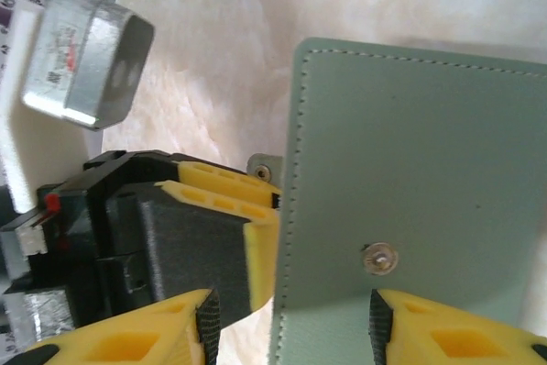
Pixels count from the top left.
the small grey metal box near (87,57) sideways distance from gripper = left: 67 millimetres
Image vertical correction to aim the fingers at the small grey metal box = up
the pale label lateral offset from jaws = left: 74 millimetres
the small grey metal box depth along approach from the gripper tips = 52 millimetres
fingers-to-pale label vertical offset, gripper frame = up: 56 millimetres
